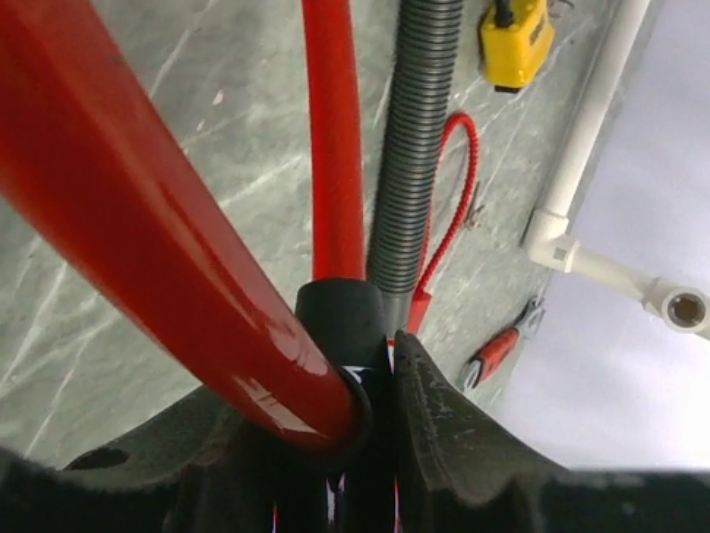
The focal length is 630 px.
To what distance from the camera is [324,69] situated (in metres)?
0.154

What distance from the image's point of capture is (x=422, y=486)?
0.223 feet

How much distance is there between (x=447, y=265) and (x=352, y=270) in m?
0.315

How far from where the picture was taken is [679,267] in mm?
809

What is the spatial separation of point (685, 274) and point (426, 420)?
0.830m

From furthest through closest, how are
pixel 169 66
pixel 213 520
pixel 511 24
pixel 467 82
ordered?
pixel 467 82 > pixel 511 24 > pixel 169 66 > pixel 213 520

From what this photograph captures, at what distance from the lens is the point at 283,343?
80 mm

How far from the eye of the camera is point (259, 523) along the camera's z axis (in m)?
0.097

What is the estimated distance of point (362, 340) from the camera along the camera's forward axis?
0.420 feet

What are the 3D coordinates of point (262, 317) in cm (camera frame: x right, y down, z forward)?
(-1.1, 0.6, 7.5)

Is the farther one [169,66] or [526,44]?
[526,44]

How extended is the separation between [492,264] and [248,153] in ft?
1.201

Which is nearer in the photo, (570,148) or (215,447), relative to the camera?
(215,447)

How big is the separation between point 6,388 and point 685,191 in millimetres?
830

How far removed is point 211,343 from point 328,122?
9.2 centimetres

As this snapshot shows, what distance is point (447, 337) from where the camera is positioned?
51.9 centimetres

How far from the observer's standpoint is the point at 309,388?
0.088 meters

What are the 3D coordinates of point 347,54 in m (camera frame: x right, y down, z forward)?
(-0.002, -0.052, 0.155)

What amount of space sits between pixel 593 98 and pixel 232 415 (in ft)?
1.814

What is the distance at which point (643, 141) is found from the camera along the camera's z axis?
2.710 ft

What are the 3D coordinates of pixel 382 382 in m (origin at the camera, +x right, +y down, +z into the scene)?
(0.005, 0.023, 0.123)

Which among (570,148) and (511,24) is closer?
(511,24)

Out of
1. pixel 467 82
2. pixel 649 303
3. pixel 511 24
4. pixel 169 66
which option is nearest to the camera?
pixel 169 66
